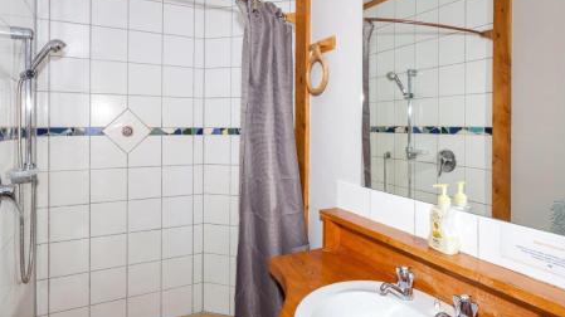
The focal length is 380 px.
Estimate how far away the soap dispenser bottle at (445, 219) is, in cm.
110.3
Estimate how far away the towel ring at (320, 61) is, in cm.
175.0
